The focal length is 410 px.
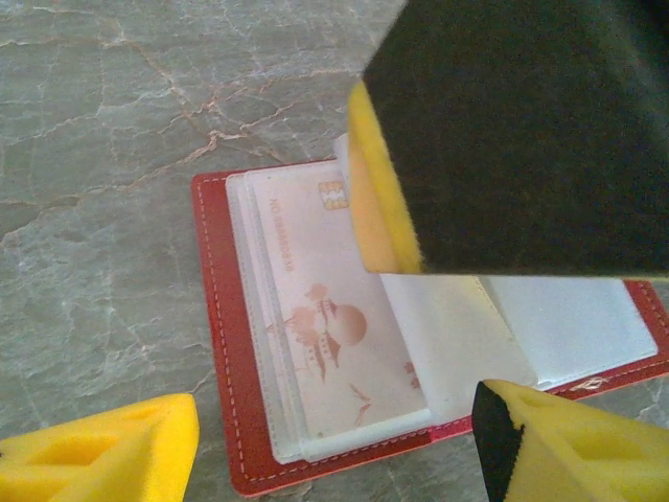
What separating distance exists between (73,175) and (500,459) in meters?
0.159

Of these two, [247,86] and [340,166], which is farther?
[247,86]

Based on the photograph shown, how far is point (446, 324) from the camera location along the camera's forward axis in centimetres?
13.1

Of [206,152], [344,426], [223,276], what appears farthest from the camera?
[206,152]

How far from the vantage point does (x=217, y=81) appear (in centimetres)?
17.4

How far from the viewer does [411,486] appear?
12.0 centimetres

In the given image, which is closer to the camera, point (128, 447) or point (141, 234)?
point (128, 447)

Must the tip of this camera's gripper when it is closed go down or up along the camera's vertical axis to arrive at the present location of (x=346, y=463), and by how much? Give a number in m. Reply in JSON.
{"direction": "down", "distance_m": 0.027}

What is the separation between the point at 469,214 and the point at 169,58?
0.169 meters

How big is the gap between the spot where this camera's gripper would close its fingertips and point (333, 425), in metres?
0.025

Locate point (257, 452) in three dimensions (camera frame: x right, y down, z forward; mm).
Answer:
(-20, 57, 116)

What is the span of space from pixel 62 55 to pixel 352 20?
0.130 metres

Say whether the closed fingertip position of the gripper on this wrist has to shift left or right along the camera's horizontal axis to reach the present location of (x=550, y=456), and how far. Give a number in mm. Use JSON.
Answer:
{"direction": "right", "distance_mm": 32}

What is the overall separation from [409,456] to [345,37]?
0.179 m

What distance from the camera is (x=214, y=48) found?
0.181 meters

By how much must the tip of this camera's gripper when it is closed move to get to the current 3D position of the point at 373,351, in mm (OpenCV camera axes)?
(12, -4, 32)

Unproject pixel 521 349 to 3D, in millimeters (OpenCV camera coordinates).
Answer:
(61, 31, 131)

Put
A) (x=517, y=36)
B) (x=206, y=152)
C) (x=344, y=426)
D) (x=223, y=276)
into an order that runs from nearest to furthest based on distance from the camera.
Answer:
1. (x=517, y=36)
2. (x=344, y=426)
3. (x=223, y=276)
4. (x=206, y=152)

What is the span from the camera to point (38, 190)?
14.3cm

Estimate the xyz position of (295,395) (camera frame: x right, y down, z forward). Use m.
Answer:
(-0.010, 0.041, 0.118)

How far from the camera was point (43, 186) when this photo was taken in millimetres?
144

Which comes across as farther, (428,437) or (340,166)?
(340,166)

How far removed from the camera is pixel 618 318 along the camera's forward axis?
14.1 centimetres

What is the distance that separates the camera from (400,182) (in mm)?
62

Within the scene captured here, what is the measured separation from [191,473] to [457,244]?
0.339 feet

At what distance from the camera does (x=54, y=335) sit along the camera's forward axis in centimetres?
12.5

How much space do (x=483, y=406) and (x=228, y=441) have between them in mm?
72
